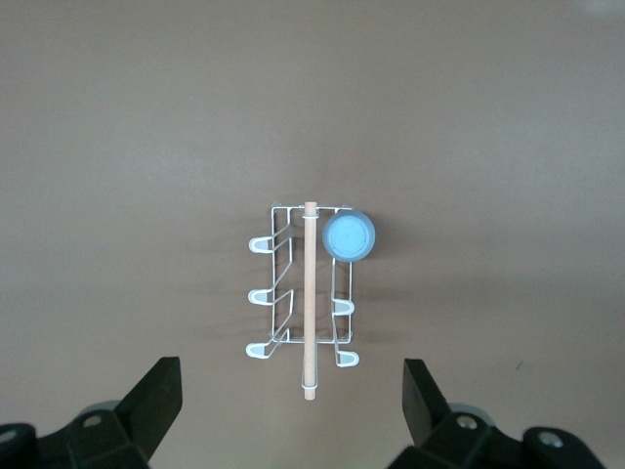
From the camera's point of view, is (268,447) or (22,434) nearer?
(22,434)

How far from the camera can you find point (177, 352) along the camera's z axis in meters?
0.654

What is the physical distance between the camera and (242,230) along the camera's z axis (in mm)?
625

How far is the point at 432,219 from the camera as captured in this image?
61.6 centimetres

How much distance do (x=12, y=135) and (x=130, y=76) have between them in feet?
0.719

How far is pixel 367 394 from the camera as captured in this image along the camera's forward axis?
657 millimetres

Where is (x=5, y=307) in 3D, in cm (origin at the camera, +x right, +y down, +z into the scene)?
(-53.6, 11.8, 64.8)

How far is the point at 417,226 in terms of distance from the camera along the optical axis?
61.8 centimetres

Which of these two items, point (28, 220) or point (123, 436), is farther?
point (28, 220)

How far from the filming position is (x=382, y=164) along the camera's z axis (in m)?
0.607

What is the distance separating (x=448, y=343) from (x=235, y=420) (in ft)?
1.301

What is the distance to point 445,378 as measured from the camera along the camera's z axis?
2.132 feet

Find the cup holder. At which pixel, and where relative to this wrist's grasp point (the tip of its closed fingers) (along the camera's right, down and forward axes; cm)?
(309, 293), offset (0.2, 0.5, 29.8)

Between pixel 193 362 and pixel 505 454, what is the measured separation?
636 millimetres

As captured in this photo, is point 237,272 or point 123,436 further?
point 237,272

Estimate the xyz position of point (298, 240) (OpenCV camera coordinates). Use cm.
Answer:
(-2.8, 0.4, 62.6)

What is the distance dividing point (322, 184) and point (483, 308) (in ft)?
1.117

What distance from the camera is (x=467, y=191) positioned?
0.610 metres
